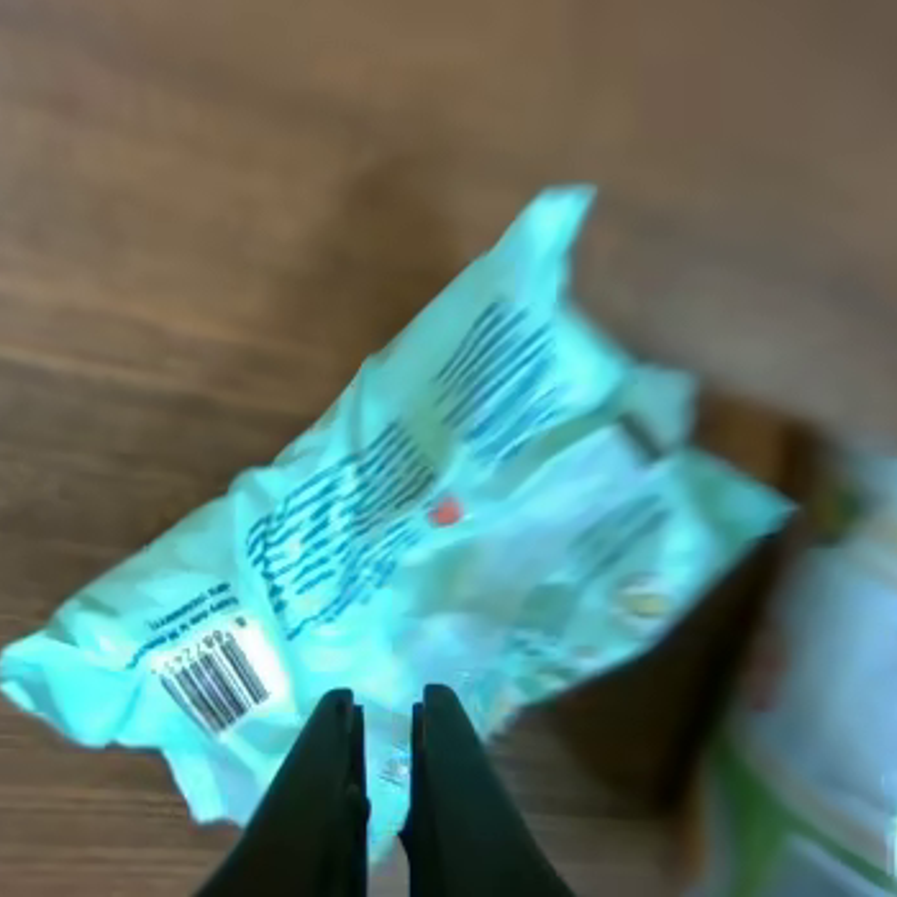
> Which lateral direction increases the gripper's distance from the printed barcode? Answer in JSON.
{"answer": "right"}
> Given the teal snack packet, is the printed barcode down or up from it in the picture? Answer in JSON.
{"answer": "down"}
> i'm wondering: would 20mm forward take the fingertips past the teal snack packet? Answer in JSON.
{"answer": false}
> Which side of the image would the printed barcode move toward on its way to the teal snack packet, the left or the right? Answer in JSON.
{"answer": "right"}
